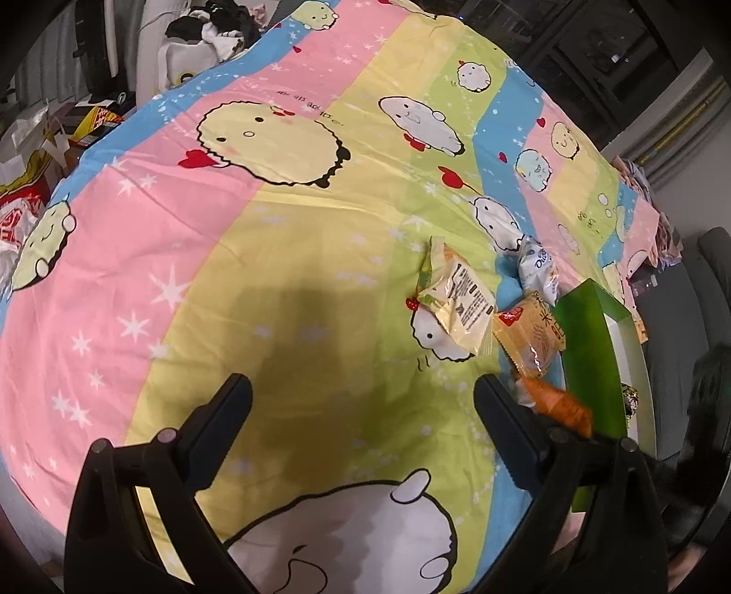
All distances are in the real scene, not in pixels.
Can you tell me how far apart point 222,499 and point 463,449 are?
15.7cm

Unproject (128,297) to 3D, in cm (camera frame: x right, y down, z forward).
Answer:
(-13.5, -0.1, 11.7)

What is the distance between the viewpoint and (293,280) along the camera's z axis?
17.6 centimetres

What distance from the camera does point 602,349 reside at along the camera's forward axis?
0.22m

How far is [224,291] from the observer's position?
15.0 centimetres

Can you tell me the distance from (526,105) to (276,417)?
69.9 cm

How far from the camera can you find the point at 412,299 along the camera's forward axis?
0.707 feet

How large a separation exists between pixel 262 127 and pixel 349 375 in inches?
9.41

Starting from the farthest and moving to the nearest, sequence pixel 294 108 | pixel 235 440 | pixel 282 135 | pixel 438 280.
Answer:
pixel 294 108
pixel 282 135
pixel 438 280
pixel 235 440

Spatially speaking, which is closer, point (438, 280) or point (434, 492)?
point (434, 492)

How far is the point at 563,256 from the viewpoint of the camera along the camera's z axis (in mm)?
407

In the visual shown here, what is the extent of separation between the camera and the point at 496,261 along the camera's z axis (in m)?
0.29

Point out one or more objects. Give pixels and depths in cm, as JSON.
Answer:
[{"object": "cartoon bedsheet", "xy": [228, 228], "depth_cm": 16.4}]

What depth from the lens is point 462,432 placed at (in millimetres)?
177

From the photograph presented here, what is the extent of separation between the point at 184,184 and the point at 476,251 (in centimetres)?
28.1

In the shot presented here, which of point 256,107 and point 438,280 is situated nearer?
point 438,280

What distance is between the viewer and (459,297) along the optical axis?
20.5 centimetres

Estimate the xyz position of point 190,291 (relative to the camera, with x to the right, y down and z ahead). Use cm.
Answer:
(-10.2, -0.5, 13.9)
